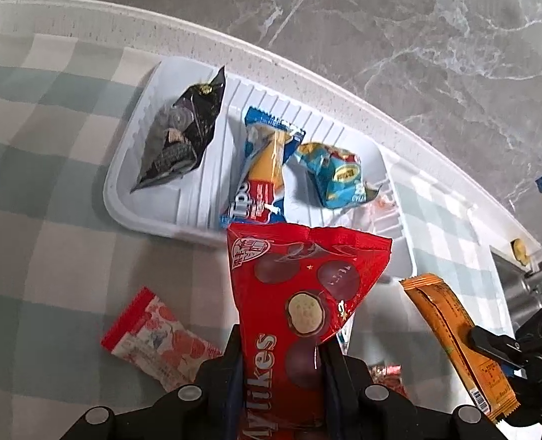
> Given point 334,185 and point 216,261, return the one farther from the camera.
Point 334,185
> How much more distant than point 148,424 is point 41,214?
~95 millimeters
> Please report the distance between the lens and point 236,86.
~291 millimeters
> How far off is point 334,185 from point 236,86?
~140 millimeters
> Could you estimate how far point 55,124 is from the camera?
~190 millimeters
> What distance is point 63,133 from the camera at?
~190 millimeters
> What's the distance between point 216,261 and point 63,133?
~152 millimeters
